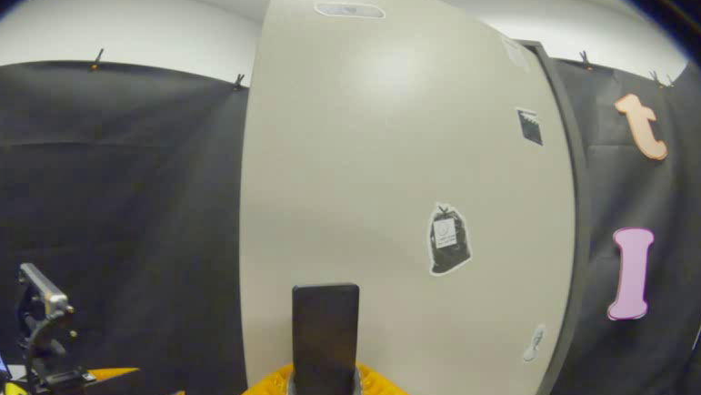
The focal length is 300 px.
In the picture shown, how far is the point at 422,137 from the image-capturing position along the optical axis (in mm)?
167

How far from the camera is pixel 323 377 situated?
0.363 feet

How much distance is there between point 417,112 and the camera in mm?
171

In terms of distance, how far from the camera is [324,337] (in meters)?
0.115

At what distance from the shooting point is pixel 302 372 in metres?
0.109

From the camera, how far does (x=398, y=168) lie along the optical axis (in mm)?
163

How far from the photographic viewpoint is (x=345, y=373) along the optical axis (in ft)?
0.371
